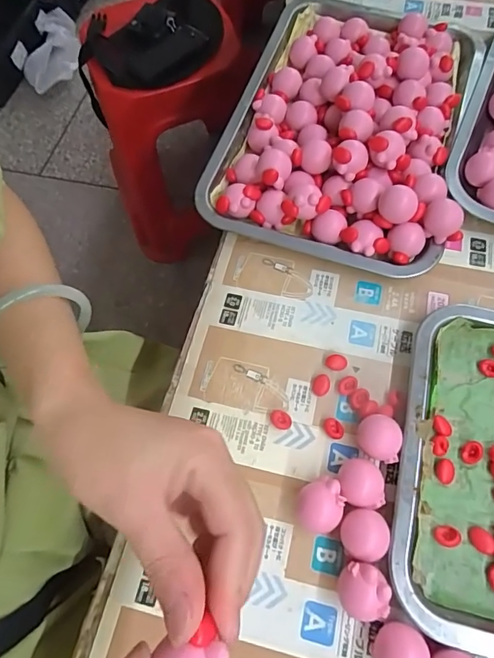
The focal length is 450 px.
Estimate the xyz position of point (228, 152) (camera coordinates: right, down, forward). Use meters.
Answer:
(-0.016, -0.164, 0.400)

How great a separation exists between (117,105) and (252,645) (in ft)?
3.01

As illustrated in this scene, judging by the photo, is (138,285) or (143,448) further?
(138,285)

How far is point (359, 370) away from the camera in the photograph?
0.34 m

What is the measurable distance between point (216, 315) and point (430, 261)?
0.18m

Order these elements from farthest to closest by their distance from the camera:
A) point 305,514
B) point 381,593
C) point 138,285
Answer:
1. point 138,285
2. point 305,514
3. point 381,593

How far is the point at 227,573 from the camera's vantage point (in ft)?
0.57

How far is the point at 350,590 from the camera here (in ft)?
0.87

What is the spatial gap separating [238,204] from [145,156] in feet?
2.33

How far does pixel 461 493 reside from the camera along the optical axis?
301 mm

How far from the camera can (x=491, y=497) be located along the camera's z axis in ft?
0.97

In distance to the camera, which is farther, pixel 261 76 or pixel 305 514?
pixel 261 76

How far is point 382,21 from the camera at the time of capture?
0.45 m

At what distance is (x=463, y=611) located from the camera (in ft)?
0.89

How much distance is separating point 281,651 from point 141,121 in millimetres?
905

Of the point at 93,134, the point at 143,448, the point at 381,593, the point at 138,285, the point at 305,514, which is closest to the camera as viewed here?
the point at 143,448

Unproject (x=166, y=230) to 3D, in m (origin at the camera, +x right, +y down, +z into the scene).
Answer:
(-0.208, -0.265, 1.157)

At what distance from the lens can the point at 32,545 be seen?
1.073 feet

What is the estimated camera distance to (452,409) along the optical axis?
320 mm

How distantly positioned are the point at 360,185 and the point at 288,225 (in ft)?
0.23

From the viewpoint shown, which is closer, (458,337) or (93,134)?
(458,337)

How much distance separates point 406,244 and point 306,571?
242 mm

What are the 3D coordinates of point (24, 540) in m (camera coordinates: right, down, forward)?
(-0.153, 0.144, 0.324)
